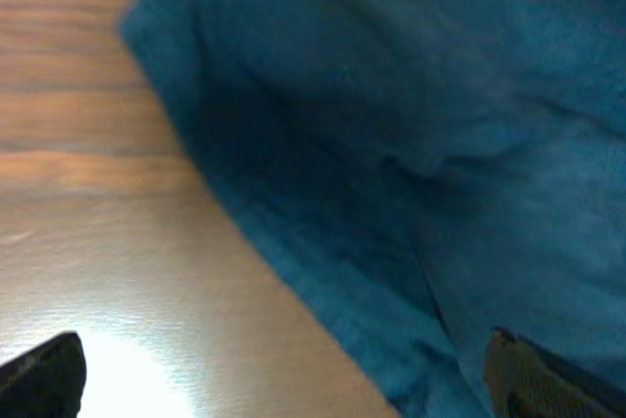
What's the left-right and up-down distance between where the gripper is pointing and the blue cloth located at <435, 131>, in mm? 79 to the right, then 21 up
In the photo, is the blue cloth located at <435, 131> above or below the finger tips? above
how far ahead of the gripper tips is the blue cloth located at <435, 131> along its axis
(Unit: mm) 141
